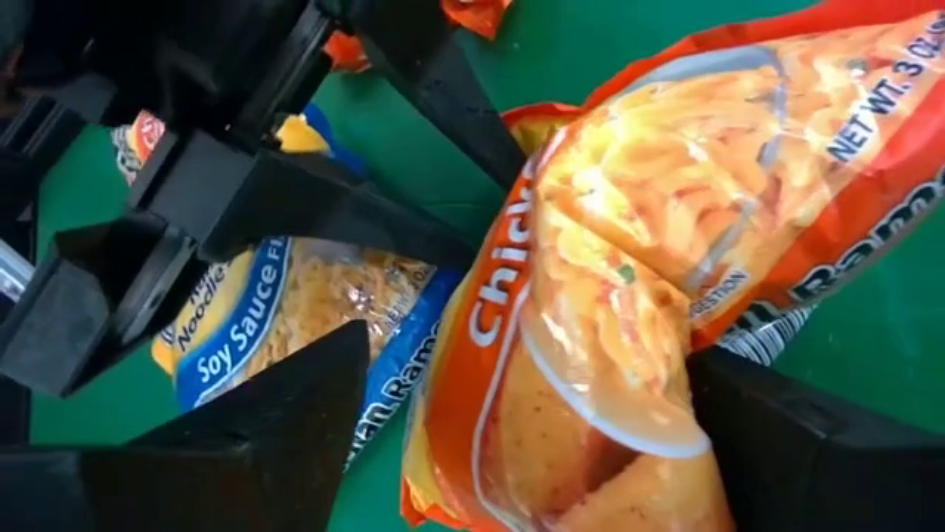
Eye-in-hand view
<question>To get my fingers lined up with the orange noodle packet @ 736,175, which way and how far do I move sideways?</question>
<answer>3 cm to the right</answer>
<question>Which way in the onboard image, up or down, gets the tool pointing at the orange noodle packet @ 736,175?</question>
<answer>Up</answer>
